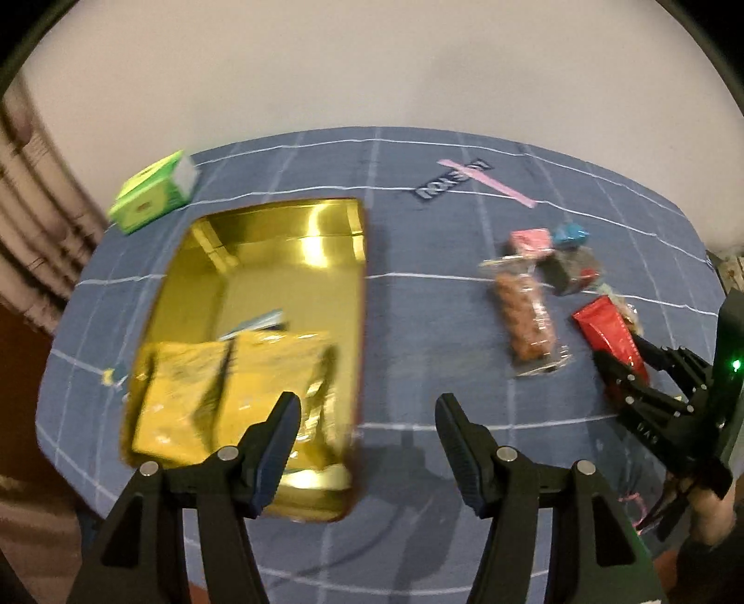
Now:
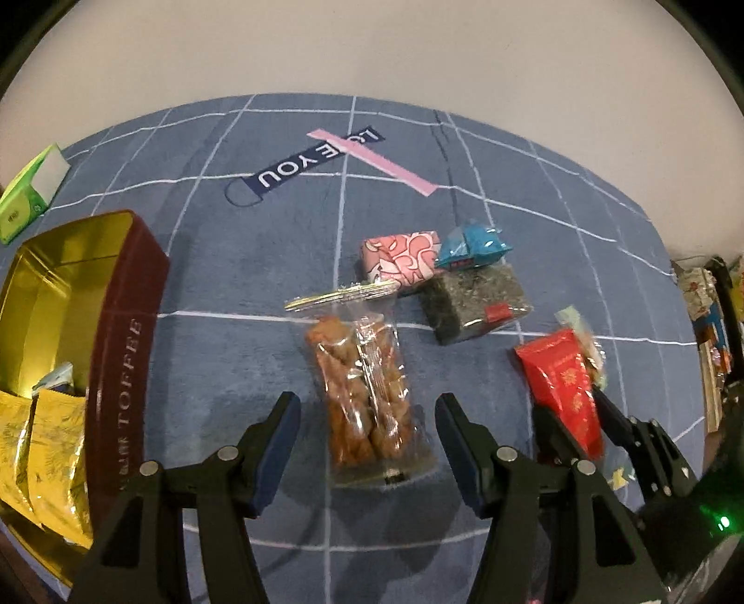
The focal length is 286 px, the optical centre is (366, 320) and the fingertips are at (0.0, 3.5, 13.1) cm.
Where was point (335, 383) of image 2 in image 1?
[516, 311]
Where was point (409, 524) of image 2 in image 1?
[557, 405]
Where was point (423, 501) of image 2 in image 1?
[561, 388]
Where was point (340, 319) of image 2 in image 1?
[511, 275]
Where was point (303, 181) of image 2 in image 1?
[452, 196]
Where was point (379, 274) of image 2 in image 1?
[522, 251]
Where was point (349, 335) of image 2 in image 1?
[519, 284]
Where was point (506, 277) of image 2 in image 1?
[589, 254]
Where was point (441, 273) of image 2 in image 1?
[555, 251]
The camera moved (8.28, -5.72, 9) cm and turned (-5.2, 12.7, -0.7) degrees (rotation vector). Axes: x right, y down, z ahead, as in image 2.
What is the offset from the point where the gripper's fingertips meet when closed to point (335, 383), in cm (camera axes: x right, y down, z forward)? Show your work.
Match in image 1: (516, 311)
Lens distortion: too large to triangulate
Depth ≈ 12.9 cm
Right of the camera = (x − centre x) × depth ÷ focal length = (335 − 366) × 12.9 ÷ 286 = -1.4 cm
Down from the camera = (y − centre y) × depth ÷ focal length = (383 − 320) × 12.9 ÷ 286 = 2.8 cm
Offset = (right, down, depth) − fingertips = (-1.4, 2.8, 12.9) − (0.0, 3.5, 13.1) = (-1.4, -0.7, -0.2) cm
Between the fingers? yes
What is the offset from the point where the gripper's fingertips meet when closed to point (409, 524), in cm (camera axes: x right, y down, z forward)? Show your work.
Match in image 1: (557, 405)
Lens distortion: too large to triangulate
Depth ≈ 12.3 cm
Right of the camera ≈ 2.3 cm
Down from the camera ≈ 10.9 cm
Offset = (right, down, depth) − fingertips = (2.3, 10.9, 12.3) − (0.0, 3.5, 13.1) = (2.3, 7.4, -0.8) cm
Between the fingers? no
